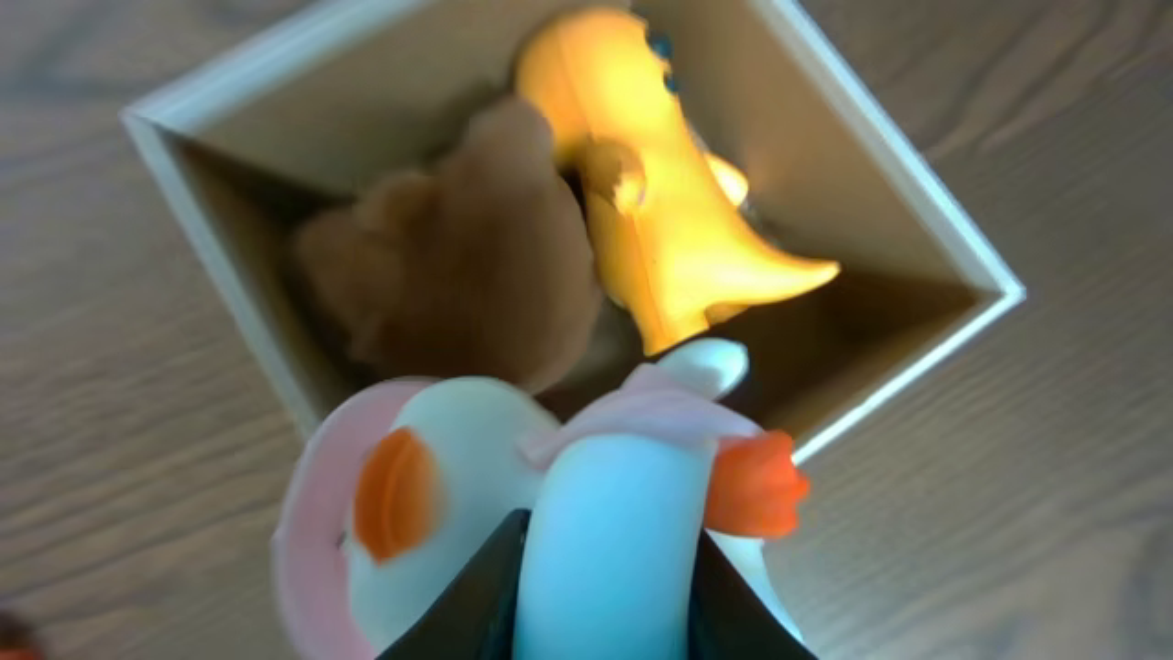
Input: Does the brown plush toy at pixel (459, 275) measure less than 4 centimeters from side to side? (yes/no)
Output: no
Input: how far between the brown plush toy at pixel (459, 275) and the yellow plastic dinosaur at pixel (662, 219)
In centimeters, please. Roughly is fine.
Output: 7 centimeters
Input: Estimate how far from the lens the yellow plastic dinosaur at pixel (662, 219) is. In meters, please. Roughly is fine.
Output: 0.21 meters
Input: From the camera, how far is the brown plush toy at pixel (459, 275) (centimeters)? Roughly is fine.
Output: 19 centimeters
